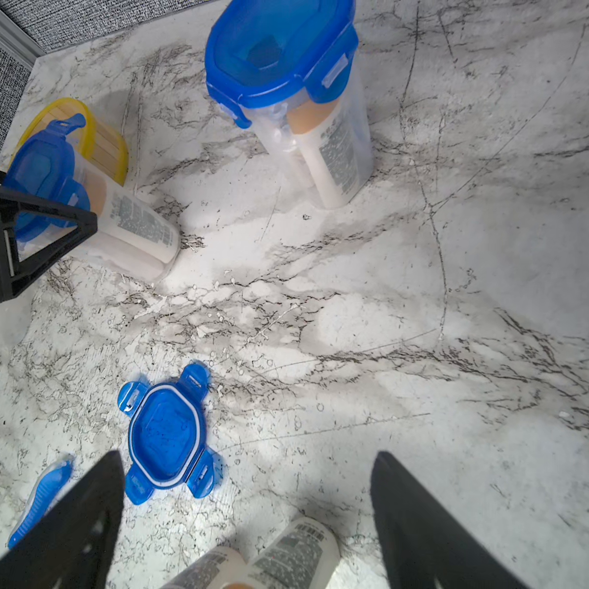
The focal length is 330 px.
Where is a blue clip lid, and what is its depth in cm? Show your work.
Pixel: (281, 45)
Edges: (205, 64), (350, 64)
Span in pixels = 350 - 205 = 145 px
Real span ≈ 8.3 cm
Depth = focal length · real span / span in pixels = 330 · 8.3 / 145 = 18.9 cm
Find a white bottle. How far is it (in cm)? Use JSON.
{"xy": [298, 561], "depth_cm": 18.8}
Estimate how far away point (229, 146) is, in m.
0.38
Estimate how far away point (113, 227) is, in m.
0.28
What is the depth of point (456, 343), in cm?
23.0
